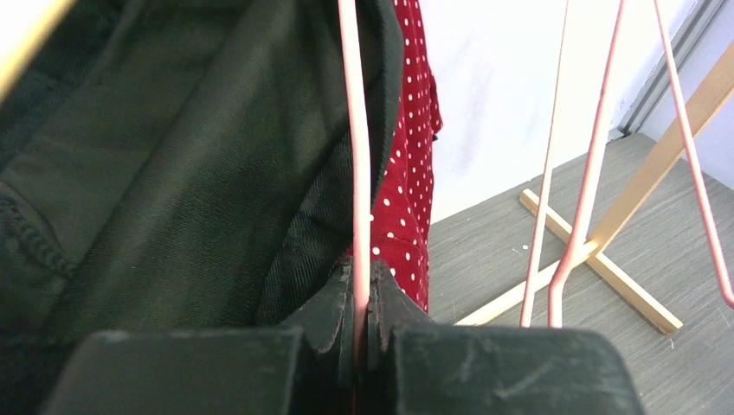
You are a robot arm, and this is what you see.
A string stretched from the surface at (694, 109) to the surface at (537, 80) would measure 20.8 cm.
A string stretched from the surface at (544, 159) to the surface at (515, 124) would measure 12.5 cm.
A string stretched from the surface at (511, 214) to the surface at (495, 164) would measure 8.7 cm.
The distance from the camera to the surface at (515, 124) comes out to 57.8 cm.
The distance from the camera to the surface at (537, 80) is 53.3 cm.
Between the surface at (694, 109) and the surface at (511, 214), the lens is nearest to the surface at (694, 109).
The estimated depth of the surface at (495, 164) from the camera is 62.5 cm.
